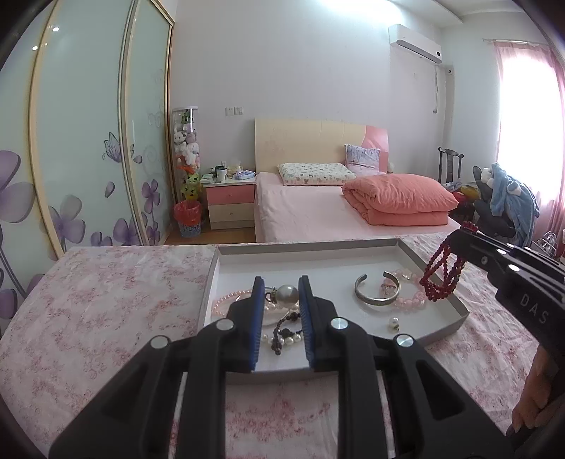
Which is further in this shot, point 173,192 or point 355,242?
point 173,192

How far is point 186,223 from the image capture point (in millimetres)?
1802

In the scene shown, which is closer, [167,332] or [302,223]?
[167,332]

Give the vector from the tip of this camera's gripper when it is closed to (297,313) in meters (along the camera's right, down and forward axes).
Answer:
(0.019, 0.066, 0.118)

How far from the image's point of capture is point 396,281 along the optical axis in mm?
278

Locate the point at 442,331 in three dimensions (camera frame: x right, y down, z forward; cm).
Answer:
(18.6, 11.7, 18.0)

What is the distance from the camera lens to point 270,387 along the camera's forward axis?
16.8cm

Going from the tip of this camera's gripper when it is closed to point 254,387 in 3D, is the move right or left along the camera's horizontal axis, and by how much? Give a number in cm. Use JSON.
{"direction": "left", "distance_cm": 2.6}

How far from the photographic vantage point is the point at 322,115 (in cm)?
200.5

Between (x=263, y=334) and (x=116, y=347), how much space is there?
18.8 centimetres

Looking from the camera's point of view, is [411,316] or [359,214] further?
[359,214]

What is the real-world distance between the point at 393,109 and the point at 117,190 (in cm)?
280.9

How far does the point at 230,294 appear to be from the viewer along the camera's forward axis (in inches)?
10.69

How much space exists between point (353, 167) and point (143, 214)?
1.94 metres

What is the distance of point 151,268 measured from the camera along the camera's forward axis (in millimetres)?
323

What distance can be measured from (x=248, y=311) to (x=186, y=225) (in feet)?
6.29

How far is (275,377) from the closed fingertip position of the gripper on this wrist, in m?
0.10

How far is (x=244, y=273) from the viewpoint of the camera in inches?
12.64

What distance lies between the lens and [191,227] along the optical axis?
1.83 meters

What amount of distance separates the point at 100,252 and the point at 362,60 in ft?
8.89

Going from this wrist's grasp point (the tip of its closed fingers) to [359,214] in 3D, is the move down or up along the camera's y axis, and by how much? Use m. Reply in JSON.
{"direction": "up", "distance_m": 0.135}

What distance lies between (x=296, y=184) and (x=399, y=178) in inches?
32.29

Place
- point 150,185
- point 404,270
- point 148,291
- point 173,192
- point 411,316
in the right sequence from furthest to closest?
point 173,192, point 150,185, point 404,270, point 148,291, point 411,316

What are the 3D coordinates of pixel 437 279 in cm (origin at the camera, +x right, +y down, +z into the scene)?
(23.6, 7.4, 26.0)

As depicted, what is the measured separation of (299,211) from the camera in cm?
132.5

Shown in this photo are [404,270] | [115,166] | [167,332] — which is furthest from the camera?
[115,166]

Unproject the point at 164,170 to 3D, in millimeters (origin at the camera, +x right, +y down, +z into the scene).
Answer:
(-1126, -574, 1803)
